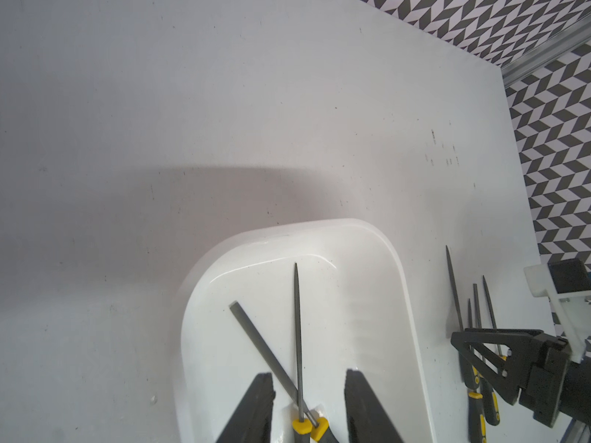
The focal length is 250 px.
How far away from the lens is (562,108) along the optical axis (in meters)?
0.555

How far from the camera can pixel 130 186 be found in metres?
0.178

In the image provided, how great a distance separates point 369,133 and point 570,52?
55.5 centimetres

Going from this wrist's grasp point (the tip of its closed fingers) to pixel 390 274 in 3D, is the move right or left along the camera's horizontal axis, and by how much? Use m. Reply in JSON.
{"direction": "right", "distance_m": 0.094}

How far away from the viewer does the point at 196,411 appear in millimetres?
171

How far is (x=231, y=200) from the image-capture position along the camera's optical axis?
21.6cm

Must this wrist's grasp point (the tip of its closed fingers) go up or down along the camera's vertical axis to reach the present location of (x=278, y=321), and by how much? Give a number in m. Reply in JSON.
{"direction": "down", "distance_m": 0.030}

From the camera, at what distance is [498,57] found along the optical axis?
0.560m

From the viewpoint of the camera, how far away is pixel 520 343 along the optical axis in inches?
9.51

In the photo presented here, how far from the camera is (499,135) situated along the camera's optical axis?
0.569m

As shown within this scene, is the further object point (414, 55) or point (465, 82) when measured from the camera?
point (465, 82)

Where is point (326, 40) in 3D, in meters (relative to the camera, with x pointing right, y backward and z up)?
(0.038, -0.320, 0.212)

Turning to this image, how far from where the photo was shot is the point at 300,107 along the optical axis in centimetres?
27.8

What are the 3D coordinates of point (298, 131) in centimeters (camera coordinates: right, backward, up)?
(0.3, -27.0, 9.0)

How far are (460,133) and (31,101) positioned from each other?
0.566 meters

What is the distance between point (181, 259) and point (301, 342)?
126 millimetres

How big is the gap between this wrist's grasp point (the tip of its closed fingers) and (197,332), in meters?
0.115

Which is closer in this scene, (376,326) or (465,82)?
(376,326)

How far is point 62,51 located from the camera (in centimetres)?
17.4

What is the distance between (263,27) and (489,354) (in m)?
0.409

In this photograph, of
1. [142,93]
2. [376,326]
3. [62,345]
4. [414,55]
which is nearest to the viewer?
[62,345]

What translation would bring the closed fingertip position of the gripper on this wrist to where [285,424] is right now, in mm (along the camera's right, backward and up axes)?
(-6, -107, -105)

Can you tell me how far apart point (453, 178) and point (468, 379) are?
0.279 metres

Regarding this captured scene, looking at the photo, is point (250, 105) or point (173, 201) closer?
point (173, 201)

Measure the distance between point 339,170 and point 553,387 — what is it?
0.880 ft

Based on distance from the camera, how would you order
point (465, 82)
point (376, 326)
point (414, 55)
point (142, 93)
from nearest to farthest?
point (142, 93) < point (376, 326) < point (414, 55) < point (465, 82)

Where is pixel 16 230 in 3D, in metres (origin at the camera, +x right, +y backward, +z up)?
(-0.169, -0.144, -0.005)
